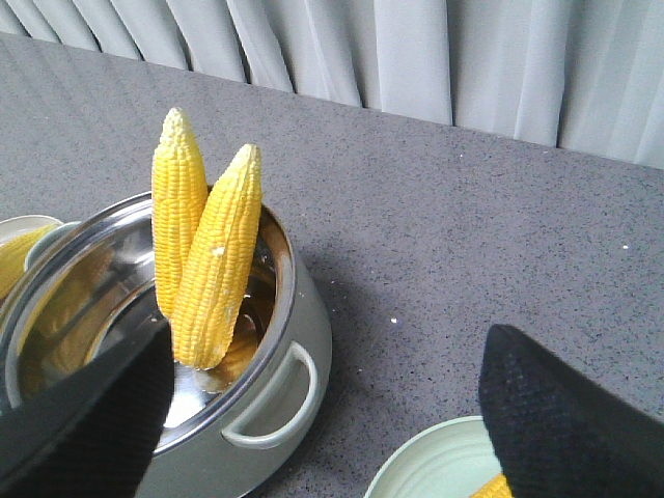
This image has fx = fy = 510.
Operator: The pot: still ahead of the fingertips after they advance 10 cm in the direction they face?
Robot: Yep
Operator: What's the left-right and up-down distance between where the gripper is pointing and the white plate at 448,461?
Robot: 8.7 cm right, then 22.2 cm down
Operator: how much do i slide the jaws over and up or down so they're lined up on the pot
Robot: 5.3 cm left, then 14.7 cm down
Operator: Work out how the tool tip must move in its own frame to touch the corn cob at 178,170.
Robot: 11.4 cm left, then 2.5 cm down, then 28.1 cm forward
